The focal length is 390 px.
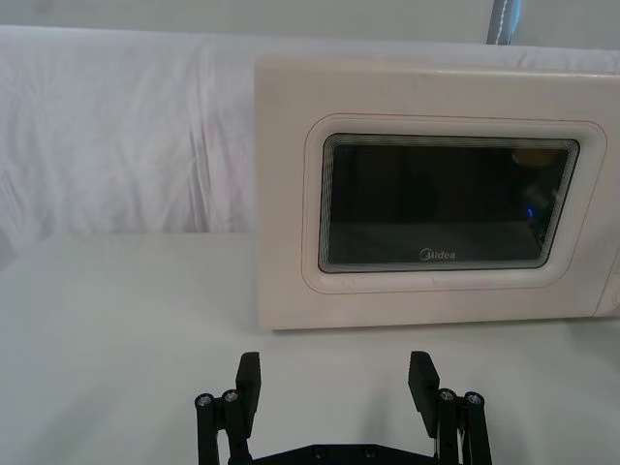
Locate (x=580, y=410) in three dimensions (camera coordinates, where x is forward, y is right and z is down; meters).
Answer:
(0.308, 0.217, 0.143)

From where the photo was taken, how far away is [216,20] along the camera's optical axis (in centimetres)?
82.1

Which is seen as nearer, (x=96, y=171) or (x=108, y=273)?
(x=108, y=273)

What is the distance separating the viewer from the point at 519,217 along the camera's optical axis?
35.7 centimetres

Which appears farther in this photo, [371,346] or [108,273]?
[108,273]

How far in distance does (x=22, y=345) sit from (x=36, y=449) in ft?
0.460

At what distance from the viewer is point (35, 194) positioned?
643mm

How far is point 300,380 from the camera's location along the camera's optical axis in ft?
1.100

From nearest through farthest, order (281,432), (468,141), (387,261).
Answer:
(281,432) < (468,141) < (387,261)

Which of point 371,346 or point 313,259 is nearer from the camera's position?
point 313,259

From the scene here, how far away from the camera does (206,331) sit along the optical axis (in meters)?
0.399

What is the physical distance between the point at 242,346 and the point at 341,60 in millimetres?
273

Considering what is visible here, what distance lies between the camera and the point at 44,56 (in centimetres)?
58.1

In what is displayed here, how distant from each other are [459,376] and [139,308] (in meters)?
0.343

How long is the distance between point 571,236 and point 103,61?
673 mm

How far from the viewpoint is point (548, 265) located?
380mm

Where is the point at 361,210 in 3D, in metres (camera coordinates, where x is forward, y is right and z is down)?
(0.335, 0.043, -0.020)

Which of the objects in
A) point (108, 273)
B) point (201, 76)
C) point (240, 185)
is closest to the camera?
point (108, 273)

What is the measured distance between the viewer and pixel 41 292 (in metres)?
0.460

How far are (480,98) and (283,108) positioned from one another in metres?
0.156

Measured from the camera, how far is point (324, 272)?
35.5 centimetres

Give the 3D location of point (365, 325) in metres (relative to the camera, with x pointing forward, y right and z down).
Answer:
(0.381, 0.053, 0.091)

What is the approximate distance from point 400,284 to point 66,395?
1.005 feet
